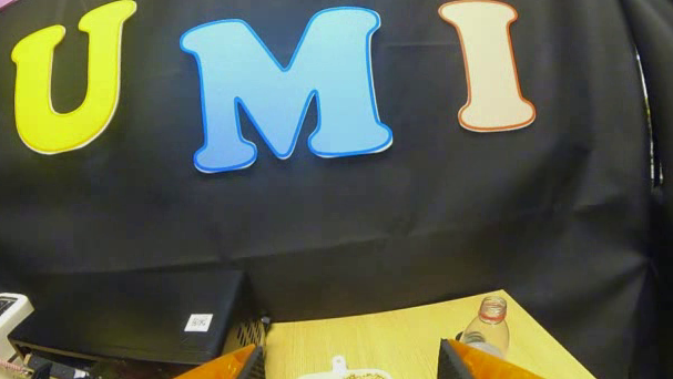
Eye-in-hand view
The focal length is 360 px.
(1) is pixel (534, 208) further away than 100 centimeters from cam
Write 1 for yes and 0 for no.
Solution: 0
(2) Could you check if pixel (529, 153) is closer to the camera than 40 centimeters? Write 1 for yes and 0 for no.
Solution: 0
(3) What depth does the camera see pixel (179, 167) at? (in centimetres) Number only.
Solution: 52.6
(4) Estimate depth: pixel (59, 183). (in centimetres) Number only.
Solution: 50.1
